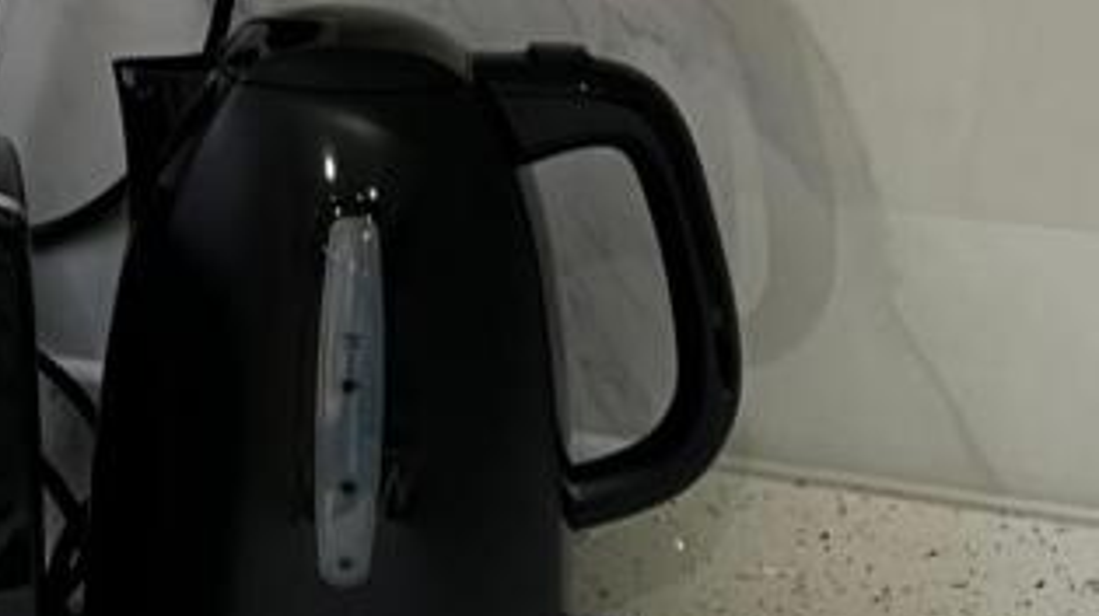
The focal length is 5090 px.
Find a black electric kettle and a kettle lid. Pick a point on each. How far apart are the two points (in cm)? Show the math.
Black electric kettle: pixel (365, 421), depth: about 155.1 cm
Kettle lid: pixel (344, 50), depth: about 156.8 cm
Gap across the image: about 11.3 cm
Depth gap = 156.8 - 155.1 = 1.7 cm
Total distance = sqrt(gap across the image^2 + depth gap^2) = sqrt(11.3^2 + 1.7^2) = 11.4 cm
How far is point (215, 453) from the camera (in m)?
1.567
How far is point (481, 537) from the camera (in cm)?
156.8
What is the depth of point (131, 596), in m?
1.594
